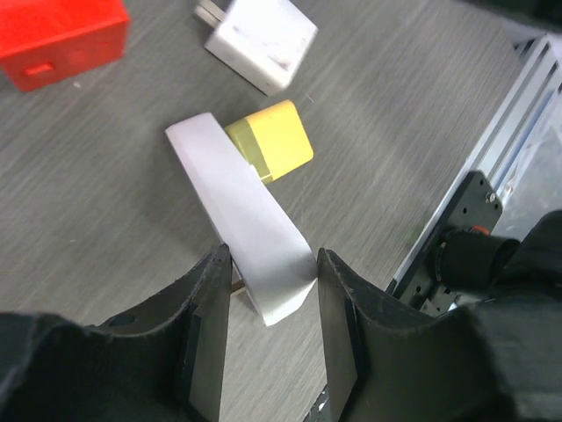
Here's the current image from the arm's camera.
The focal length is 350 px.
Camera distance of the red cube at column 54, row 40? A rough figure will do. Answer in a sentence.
The red cube at column 54, row 40 has a depth from the camera of 145mm.

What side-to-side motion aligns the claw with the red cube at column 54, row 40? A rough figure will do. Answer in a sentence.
The lateral shift required before the jaws line up with the red cube at column 54, row 40 is 93mm left.

